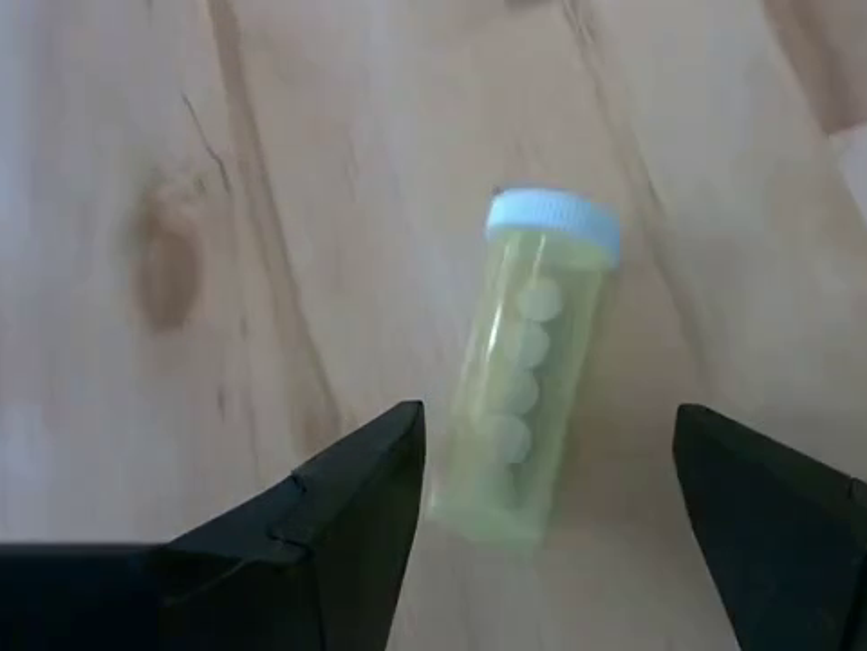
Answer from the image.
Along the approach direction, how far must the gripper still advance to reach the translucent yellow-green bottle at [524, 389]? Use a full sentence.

Counting only the direction the gripper points, the translucent yellow-green bottle at [524, 389] is ahead of the jaw tips by 1.6cm.

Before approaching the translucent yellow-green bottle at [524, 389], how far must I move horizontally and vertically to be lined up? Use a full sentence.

In the wrist camera view, aligning the jaws with the translucent yellow-green bottle at [524, 389] takes a move of 0.7cm left and 0.1cm up.

